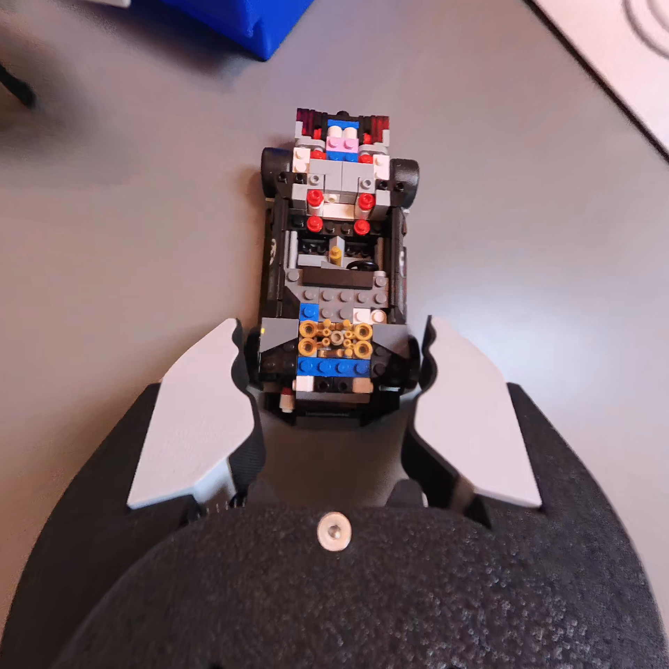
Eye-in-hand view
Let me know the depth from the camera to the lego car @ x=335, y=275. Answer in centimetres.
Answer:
12.8 centimetres
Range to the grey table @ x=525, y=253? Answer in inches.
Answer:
6.5 inches
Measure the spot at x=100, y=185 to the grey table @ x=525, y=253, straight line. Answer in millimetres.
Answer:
242 millimetres
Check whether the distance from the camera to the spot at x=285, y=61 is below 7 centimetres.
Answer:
no
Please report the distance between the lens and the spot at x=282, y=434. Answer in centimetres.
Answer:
14.2 centimetres
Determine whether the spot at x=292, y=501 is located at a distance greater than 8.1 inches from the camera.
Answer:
no
